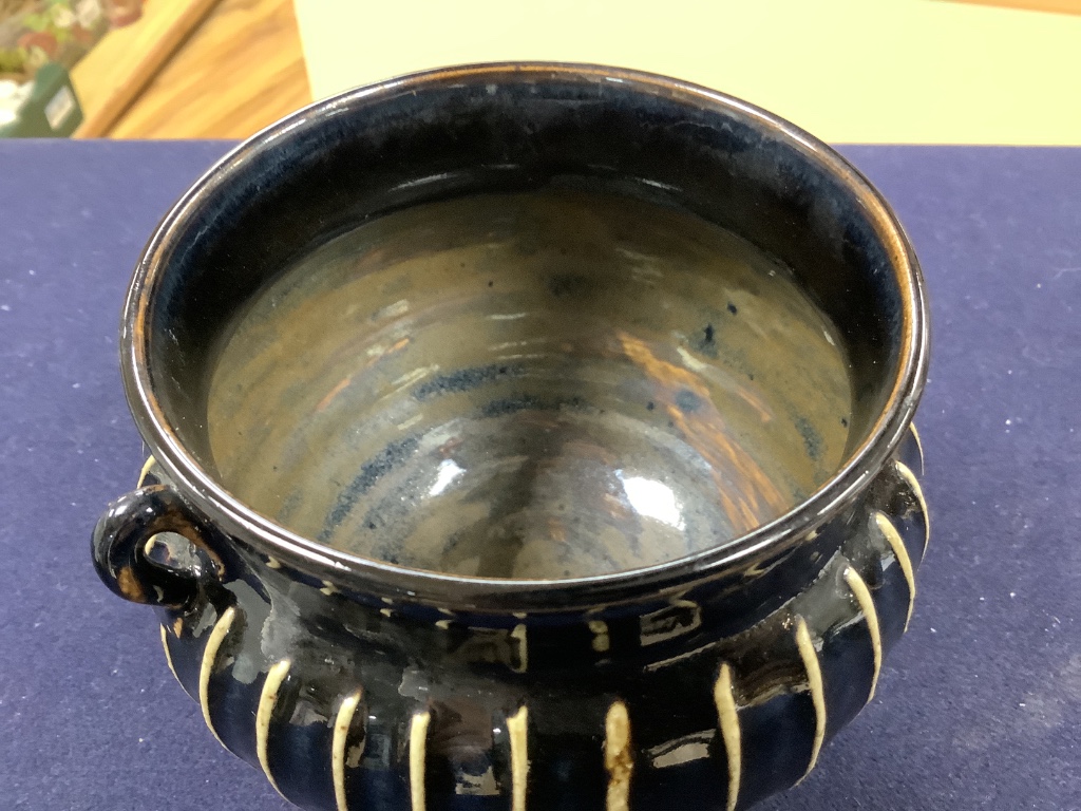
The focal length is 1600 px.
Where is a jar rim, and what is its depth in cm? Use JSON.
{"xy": [505, 587], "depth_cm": 24.1}
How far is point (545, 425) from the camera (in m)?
0.39
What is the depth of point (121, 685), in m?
0.37
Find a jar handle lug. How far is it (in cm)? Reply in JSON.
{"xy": [135, 545], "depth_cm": 27.0}
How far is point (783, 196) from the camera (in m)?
0.32
